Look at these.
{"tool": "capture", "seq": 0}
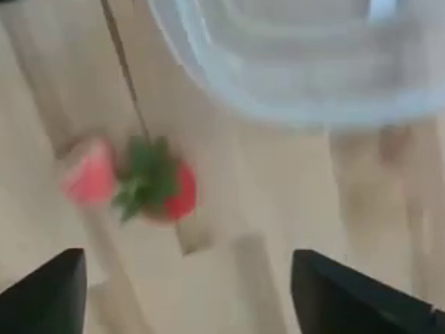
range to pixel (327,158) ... 25.9 cm.
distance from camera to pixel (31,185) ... 22.8 cm.
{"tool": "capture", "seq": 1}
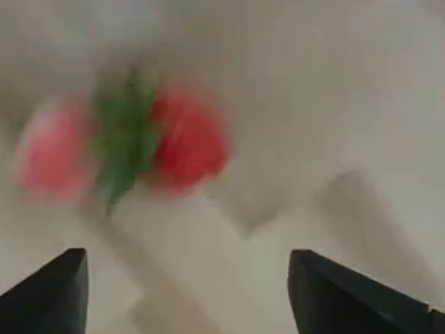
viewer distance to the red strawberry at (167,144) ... 14.6 cm.
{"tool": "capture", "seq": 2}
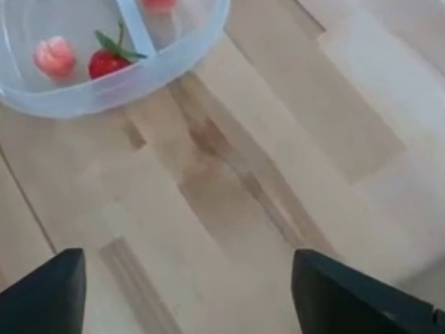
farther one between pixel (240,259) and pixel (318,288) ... Pixel (240,259).
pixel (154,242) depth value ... 29.2 cm.
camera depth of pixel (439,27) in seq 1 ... 16.4 cm.
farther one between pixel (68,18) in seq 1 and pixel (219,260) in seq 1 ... Pixel (219,260) in seq 1.
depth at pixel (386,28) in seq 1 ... 16.3 cm.
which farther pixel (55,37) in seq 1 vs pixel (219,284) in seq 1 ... Pixel (219,284) in seq 1.
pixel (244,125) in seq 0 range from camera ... 24.3 cm.
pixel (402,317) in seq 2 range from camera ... 7.6 cm.
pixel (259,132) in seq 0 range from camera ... 24.6 cm.
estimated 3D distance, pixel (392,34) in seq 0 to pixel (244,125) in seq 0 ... 8.1 cm.
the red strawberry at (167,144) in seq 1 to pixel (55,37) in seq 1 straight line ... 5.5 cm.
